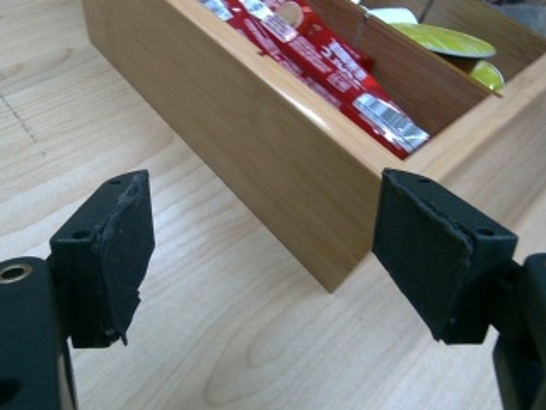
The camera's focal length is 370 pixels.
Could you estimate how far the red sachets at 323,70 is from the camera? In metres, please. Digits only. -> 0.173
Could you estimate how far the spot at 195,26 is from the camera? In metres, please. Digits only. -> 0.150
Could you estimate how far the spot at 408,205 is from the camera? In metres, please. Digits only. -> 0.089
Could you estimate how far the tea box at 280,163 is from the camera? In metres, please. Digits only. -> 0.152
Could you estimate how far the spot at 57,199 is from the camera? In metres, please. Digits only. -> 0.171
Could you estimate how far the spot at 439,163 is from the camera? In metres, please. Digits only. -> 0.130
